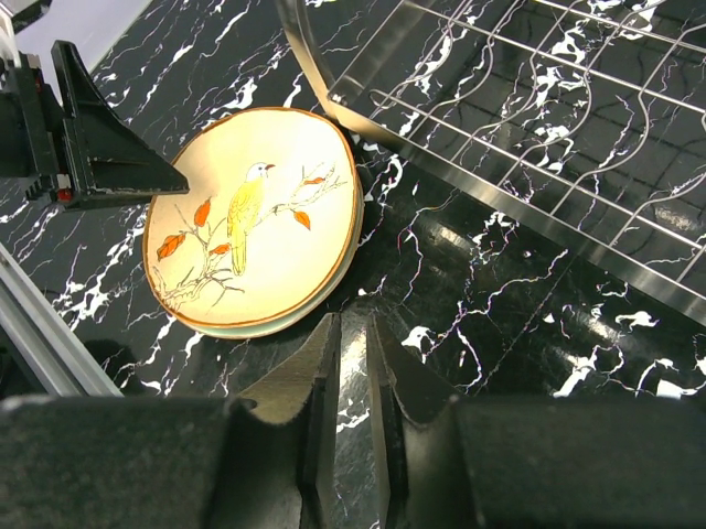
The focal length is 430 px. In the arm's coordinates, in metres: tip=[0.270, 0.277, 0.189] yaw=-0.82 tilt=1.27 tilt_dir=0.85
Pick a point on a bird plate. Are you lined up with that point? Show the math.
Bird plate: pixel (254, 211)
Where the gripper would land if lowered straight down: (429, 384)
Offset right in the image ≈ -0.135 m
Offset up in the image ≈ 0.147 m
Image right, in the arm's axes = (cos(yaw), sin(yaw)) = (cos(-0.82), sin(-0.82)) = (0.682, -0.731)
Image up, in the arm's axes = (-sin(yaw), cos(yaw)) = (0.731, 0.682)
Move = offset right × image right + offset up × image up = -0.135 × (0.682, -0.731) + 0.147 × (0.731, 0.682) = (0.015, 0.199) m
New position = tip + move = (0.270, 0.277) + (0.015, 0.199) = (0.285, 0.476) m
Distance to move = √(0.015² + 0.199²) = 0.200 m
Lined up (within 0.02 m)? 0.200 ≥ 0.02, so no
